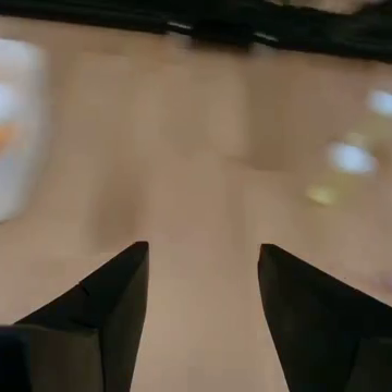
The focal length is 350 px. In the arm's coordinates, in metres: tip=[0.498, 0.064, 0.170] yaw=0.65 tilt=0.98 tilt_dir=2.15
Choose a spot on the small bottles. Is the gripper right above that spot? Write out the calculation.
Small bottles: at (352, 159)
Where the gripper would land: (164, 367)
Offset right in the image ≈ 0.147 m
Offset up in the image ≈ 0.146 m
Image right, in the arm's axes = (cos(yaw), sin(yaw)) = (cos(0.65), sin(0.65)) = (0.796, 0.605)
Image up, in the arm's axes = (-sin(yaw), cos(yaw)) = (-0.605, 0.796)
Move = offset right × image right + offset up × image up = 0.147 × (0.796, 0.605) + 0.146 × (-0.605, 0.796) = (0.029, 0.205) m
Goal = tip + move = (0.498, 0.064) + (0.029, 0.205) = (0.527, 0.269) m
Distance to move = √(0.029² + 0.205²) = 0.207 m
Lined up (within 0.02 m)? 0.207 ≥ 0.02, so no
